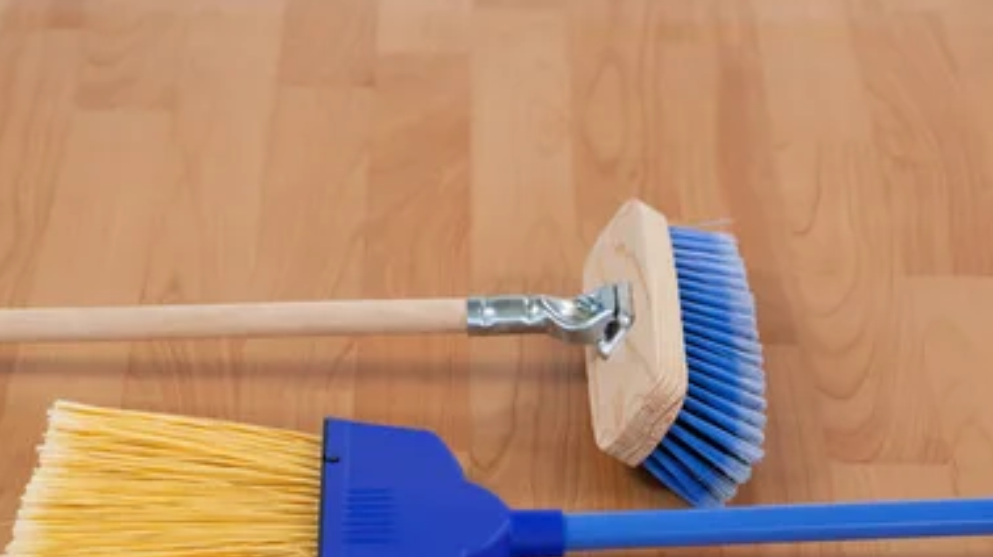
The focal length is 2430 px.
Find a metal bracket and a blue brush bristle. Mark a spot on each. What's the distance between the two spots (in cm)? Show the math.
Metal bracket: at (558, 316), depth ≈ 157.2 cm
Blue brush bristle: at (715, 374), depth ≈ 155.1 cm
Offset across the image ≈ 10.6 cm
Depth offset = 157.2 − 155.1 = 2.1 cm
Total distance = √(offset across the image² + depth offset²) = √(10.6² + 2.1²) = 10.8 cm
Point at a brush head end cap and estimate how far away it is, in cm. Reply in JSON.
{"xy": [650, 340], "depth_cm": 150.3}
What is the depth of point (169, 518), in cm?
149.3
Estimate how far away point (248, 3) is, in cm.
195.4
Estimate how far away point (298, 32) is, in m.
1.93
